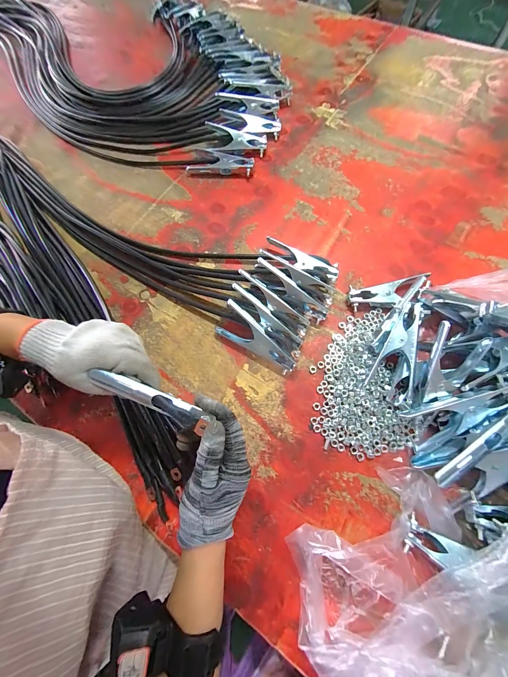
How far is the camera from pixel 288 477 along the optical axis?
1.161 feet

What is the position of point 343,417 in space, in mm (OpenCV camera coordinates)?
(124, 110, 367)

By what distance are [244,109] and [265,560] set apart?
83.2cm

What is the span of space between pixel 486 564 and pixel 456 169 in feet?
2.101

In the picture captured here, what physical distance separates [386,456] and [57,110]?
3.331ft

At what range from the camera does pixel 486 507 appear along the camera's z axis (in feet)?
0.956

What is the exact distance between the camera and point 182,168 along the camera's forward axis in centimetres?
56.5

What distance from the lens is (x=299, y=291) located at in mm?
411

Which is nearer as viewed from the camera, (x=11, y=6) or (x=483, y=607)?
(x=483, y=607)

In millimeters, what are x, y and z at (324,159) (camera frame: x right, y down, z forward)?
(147, -376, 555)

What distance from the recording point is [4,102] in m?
0.684

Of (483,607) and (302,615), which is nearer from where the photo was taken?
(483,607)

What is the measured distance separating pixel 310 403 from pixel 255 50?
870 millimetres

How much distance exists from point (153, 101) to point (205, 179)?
0.985 ft

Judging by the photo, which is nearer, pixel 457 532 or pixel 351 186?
pixel 457 532

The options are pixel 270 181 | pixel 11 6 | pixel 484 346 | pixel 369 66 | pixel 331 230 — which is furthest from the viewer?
pixel 11 6

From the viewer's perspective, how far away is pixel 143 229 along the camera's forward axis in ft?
1.699

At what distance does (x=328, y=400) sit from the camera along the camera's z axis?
0.379 m

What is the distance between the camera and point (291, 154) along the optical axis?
0.566 metres

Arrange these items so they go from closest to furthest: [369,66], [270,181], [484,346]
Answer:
[484,346]
[270,181]
[369,66]

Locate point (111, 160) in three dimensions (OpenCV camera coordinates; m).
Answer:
(-0.320, -0.399, 0.592)

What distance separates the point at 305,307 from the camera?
408mm

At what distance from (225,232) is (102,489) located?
43.7cm
